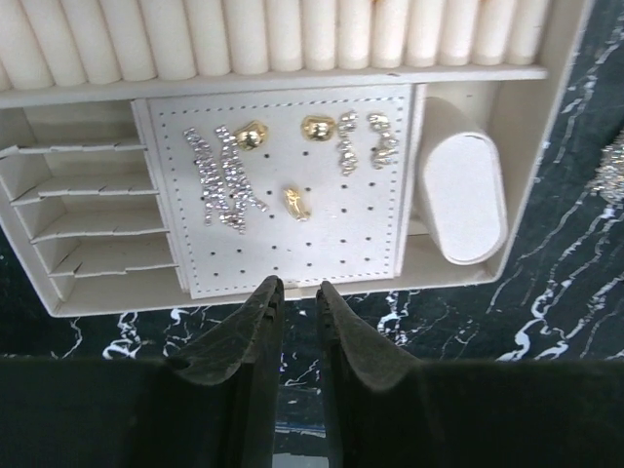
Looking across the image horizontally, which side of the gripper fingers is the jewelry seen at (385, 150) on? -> Right.
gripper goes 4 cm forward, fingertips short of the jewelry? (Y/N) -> Y.
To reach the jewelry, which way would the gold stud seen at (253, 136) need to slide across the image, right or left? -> Right.
